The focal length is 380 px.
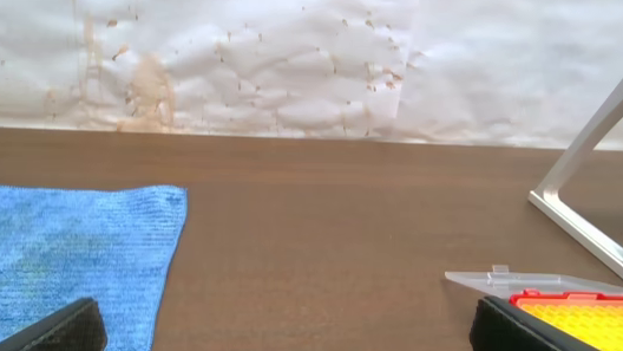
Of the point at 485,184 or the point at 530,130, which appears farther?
the point at 530,130

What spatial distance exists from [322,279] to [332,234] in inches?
2.67

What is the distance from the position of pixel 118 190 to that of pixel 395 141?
43.5cm

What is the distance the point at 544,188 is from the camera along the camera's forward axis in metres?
0.513

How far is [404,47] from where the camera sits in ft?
1.921

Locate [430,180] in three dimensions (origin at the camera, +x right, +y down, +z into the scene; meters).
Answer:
(0.162, 0.007, 0.543)

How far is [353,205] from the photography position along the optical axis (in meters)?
0.461

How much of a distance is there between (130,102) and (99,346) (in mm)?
514

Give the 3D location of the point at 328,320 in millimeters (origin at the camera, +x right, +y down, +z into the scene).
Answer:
(13, 116, 306)

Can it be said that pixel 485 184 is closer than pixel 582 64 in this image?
Yes

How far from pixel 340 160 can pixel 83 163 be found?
0.345m

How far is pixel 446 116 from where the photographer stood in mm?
651

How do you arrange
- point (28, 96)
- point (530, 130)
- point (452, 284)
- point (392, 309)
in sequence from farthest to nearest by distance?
1. point (530, 130)
2. point (28, 96)
3. point (452, 284)
4. point (392, 309)

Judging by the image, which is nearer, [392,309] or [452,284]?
[392,309]

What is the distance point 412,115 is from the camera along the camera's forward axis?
63.8 cm

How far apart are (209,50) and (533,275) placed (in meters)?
0.476

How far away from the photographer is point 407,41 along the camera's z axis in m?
0.583

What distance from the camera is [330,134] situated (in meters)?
0.626

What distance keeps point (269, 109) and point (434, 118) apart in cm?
27.3

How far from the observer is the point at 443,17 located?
0.577 m

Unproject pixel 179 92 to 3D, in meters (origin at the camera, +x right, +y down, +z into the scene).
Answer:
(-0.194, -0.122, 0.549)

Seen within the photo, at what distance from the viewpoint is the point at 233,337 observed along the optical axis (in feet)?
0.913

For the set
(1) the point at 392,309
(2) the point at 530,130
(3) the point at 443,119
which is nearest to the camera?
(1) the point at 392,309
